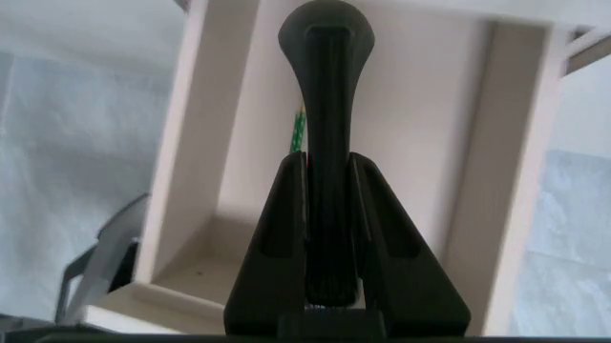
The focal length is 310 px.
Question: Which is the far one, the surface at 203,259 or the surface at 52,238?
Answer: Between the surface at 203,259 and the surface at 52,238, the greater distance from the camera belongs to the surface at 52,238.

Question: Checking: how far is the surface at 372,104 from my camera right now?
Answer: The depth of the surface at 372,104 is 454mm.

Question: distance camera the surface at 217,237
Answer: Looking through the camera, the surface at 217,237 is about 458mm away.

